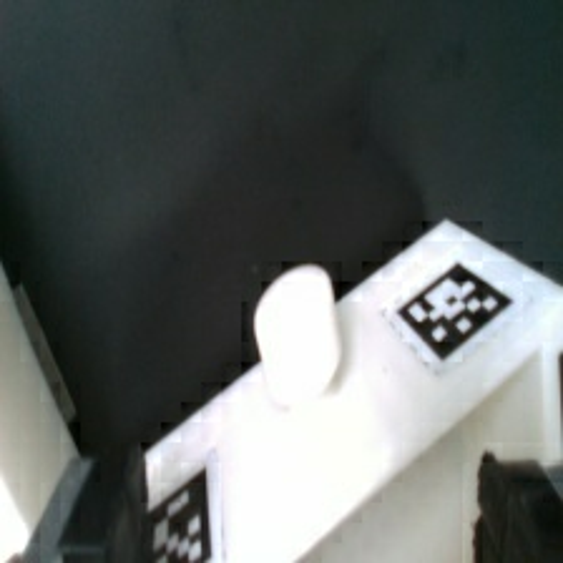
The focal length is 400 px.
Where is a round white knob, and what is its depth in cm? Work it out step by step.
Location: (295, 325)
Endpoints: (256, 342), (338, 329)
Size in pixels = √((338 − 256)² + (342 − 329)²) = 83 px
Actual size ≈ 2.1 cm
Depth = focal length × actual size / size in pixels = 400 × 2.1 / 83 = 10.1 cm
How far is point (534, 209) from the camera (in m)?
0.143
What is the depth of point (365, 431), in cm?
9.2
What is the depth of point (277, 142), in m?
0.116
